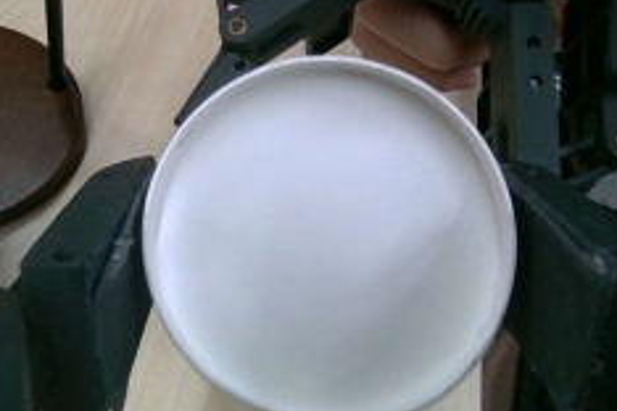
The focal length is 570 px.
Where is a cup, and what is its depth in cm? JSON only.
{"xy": [330, 230], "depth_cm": 8.1}
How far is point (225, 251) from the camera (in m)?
0.081
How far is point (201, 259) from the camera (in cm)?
8.1
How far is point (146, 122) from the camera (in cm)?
27.1
